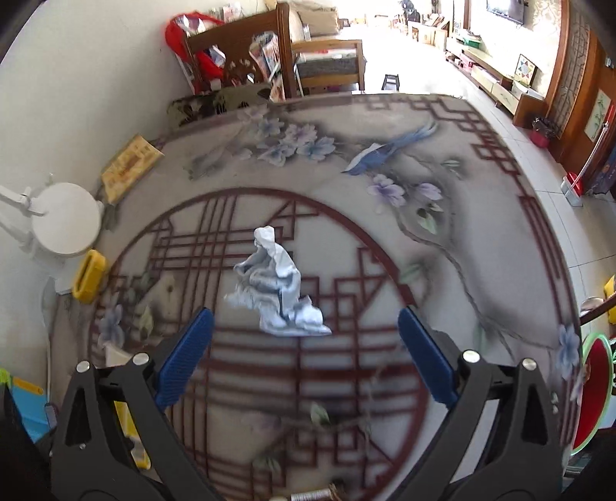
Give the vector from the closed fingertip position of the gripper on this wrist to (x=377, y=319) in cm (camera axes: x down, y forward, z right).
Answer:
(3.0, 6.0, 6.0)

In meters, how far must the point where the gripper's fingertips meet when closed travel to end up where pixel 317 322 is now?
0.06

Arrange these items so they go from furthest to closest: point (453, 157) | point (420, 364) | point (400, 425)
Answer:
point (453, 157), point (400, 425), point (420, 364)

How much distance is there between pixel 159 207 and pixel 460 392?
39.3 centimetres

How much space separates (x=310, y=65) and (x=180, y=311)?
6.325 feet

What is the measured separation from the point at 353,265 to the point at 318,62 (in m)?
1.89

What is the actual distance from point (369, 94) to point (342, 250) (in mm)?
338

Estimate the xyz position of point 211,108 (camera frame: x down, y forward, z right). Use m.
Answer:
(-0.358, 0.530, -0.256)

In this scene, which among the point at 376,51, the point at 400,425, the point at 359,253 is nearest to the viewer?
the point at 400,425

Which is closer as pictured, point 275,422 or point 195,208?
point 275,422

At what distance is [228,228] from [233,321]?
109mm

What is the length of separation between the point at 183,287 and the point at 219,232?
78mm

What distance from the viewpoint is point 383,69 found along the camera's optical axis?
207.8 centimetres

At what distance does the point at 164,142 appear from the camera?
0.43 metres

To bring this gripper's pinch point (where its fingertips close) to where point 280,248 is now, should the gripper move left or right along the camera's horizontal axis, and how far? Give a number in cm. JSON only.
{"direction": "left", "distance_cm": 2.0}

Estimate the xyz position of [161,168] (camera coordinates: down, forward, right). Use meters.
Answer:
(-0.140, 0.374, -0.276)

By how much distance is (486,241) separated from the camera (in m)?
0.20

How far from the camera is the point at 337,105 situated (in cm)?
36.9

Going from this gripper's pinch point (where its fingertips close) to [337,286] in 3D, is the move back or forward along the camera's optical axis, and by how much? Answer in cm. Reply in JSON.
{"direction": "forward", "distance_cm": 8.2}

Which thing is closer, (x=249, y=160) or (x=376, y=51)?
(x=249, y=160)

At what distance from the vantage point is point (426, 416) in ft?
0.45

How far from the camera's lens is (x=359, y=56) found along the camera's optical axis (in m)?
1.34

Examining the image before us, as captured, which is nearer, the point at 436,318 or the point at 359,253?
the point at 436,318

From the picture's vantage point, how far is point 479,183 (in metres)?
0.24

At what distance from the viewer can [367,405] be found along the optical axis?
0.15 m

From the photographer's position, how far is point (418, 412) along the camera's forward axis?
0.460 feet

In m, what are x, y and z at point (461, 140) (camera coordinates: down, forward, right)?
(-0.156, 0.284, 0.239)
